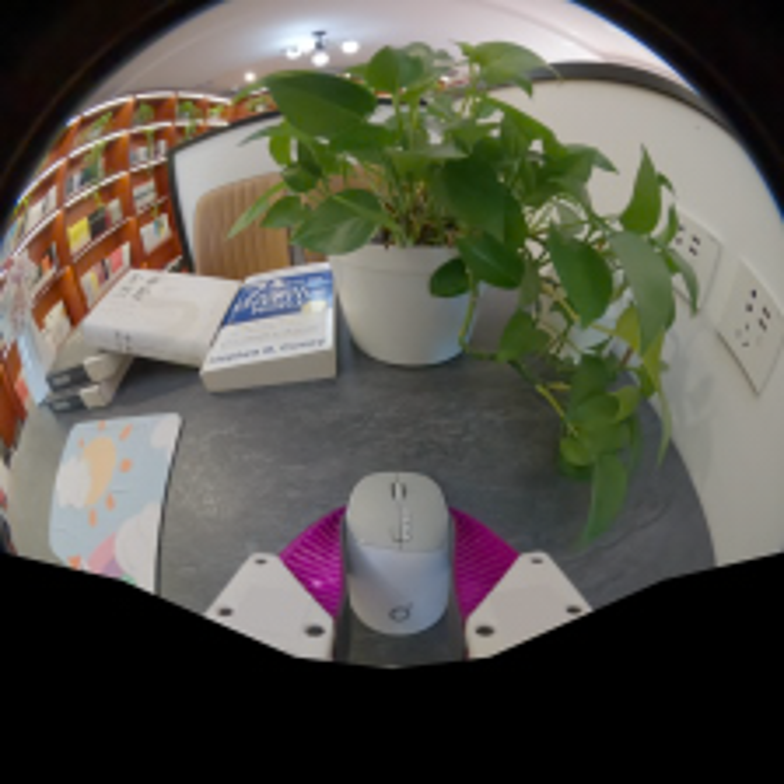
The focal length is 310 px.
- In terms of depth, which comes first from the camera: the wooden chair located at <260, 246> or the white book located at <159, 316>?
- the white book
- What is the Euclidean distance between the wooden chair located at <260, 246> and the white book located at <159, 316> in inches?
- 35.0in
